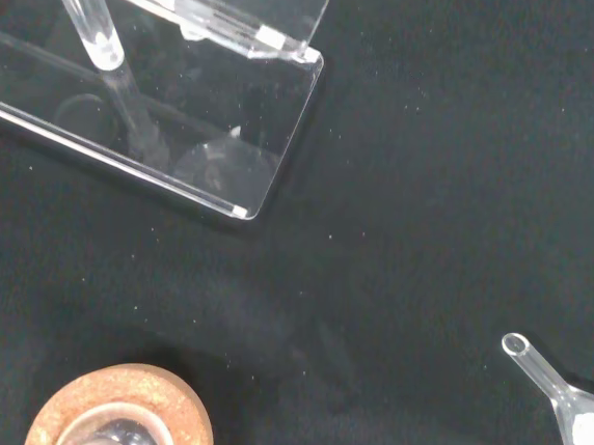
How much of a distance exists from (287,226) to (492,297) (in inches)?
4.31

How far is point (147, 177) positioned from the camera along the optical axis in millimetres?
313

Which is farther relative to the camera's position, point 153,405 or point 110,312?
point 110,312

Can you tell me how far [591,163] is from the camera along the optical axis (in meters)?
0.34

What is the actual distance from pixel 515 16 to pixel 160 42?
0.624 feet

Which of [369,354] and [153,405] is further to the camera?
[369,354]

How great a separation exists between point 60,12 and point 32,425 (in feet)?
0.65

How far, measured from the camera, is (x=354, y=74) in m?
0.33

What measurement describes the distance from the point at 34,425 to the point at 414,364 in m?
0.17

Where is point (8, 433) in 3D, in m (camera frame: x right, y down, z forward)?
(-0.130, 0.095, 0.288)

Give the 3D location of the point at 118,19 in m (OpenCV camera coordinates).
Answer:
(-0.090, -0.103, 0.325)

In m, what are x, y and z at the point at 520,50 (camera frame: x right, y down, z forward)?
(0.120, -0.093, 0.346)

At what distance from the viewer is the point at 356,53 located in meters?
0.34

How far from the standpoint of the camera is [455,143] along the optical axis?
0.33 metres

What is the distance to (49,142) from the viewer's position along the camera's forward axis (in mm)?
312

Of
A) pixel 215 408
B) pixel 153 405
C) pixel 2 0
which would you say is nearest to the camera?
pixel 153 405

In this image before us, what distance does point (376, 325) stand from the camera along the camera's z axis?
1.024ft

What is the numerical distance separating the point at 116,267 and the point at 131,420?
7.6cm

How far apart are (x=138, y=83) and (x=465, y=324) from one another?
20.3 centimetres

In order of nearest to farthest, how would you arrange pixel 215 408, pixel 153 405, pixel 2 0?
pixel 153 405 → pixel 215 408 → pixel 2 0

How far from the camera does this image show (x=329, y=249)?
12.46 inches

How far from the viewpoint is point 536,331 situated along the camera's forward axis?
0.32 metres
